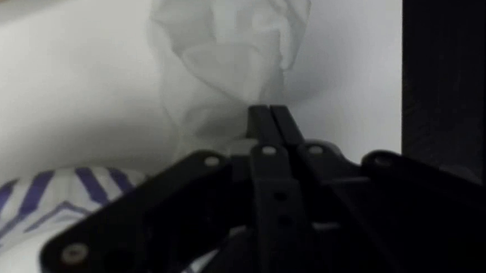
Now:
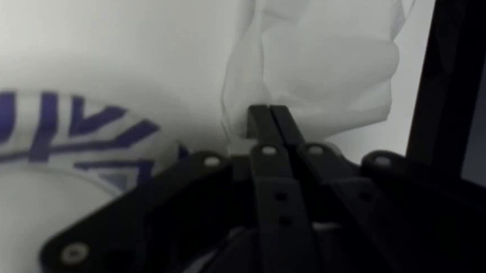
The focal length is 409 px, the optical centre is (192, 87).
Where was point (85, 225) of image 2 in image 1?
on the gripper
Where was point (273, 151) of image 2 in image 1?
on the gripper
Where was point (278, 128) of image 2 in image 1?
on the gripper
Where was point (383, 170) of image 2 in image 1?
on the gripper
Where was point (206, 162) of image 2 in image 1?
on the gripper
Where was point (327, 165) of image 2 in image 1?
on the gripper
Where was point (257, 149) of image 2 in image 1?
on the gripper
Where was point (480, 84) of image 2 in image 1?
out of view
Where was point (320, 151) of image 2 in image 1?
on the gripper
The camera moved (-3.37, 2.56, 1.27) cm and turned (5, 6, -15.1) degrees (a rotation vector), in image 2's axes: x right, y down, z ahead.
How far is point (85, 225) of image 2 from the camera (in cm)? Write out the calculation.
In image 1: it moves with the camera, so can't triangulate
Depth ~ 9.4 cm
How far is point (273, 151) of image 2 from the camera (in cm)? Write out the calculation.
In image 1: it moves with the camera, so can't triangulate
Depth ~ 12.8 cm
